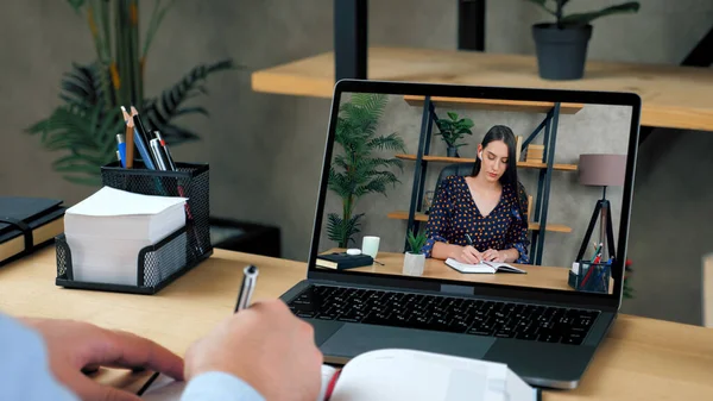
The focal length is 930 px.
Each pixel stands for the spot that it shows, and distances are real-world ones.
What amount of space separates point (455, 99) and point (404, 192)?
0.45 feet

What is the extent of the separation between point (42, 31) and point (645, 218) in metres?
2.18

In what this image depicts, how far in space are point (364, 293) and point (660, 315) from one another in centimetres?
182

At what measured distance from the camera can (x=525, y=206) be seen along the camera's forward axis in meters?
1.14

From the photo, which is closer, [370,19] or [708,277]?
[708,277]

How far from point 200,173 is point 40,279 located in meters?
0.26

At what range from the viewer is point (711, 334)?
1072 mm

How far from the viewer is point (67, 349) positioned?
0.90 meters

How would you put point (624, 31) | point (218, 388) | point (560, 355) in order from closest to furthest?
point (218, 388)
point (560, 355)
point (624, 31)

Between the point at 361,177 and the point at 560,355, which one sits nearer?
the point at 560,355

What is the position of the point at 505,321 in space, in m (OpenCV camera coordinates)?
(0.17, 0.14, 1.06)

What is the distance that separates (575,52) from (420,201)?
767mm

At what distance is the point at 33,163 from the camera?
11.5ft

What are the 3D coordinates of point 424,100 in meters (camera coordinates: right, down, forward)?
(0.09, -0.13, 1.20)

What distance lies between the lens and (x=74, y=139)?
2768mm

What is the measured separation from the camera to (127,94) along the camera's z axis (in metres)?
2.94

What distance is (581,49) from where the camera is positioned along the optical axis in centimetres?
182

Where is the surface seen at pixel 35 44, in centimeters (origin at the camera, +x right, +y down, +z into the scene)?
(-117, -56, 336)

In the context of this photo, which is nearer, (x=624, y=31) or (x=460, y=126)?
(x=460, y=126)

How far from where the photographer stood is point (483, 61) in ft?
6.69

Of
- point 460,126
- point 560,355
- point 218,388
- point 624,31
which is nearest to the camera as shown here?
point 218,388

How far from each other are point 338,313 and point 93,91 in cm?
211

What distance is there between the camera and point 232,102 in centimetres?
324
